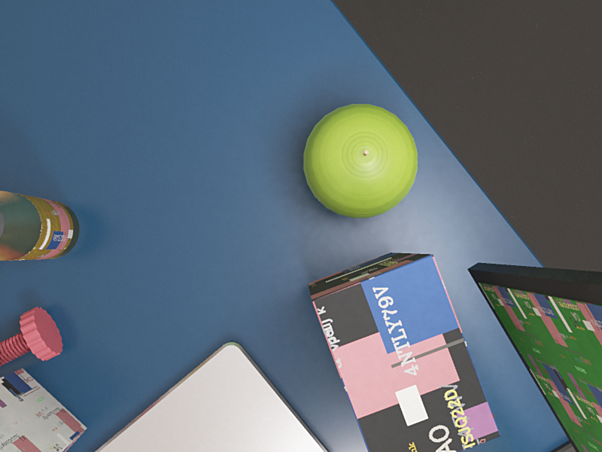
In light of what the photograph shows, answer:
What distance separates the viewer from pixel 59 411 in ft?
1.70

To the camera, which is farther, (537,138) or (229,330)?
(537,138)

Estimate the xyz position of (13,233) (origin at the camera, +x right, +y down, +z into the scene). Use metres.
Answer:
(-0.177, 0.005, 0.427)

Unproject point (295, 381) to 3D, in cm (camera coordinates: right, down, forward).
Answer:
(-0.4, 11.9, 53.0)

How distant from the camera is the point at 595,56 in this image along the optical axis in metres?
1.42

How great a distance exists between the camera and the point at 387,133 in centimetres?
46.5

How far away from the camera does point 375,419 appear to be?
0.36m

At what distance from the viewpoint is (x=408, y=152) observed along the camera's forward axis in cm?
47.3

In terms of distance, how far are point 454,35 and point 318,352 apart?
1055 mm

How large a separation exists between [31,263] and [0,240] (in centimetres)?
11.8

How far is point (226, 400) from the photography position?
51.8 centimetres

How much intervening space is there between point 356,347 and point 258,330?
0.594ft

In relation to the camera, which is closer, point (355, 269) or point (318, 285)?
point (318, 285)

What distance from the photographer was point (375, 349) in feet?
1.19

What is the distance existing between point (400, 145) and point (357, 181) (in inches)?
1.53

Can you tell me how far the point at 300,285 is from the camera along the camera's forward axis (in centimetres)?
53.3

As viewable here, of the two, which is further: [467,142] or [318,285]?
[467,142]

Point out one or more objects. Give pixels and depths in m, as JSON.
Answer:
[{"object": "box", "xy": [403, 356], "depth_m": 0.362}]
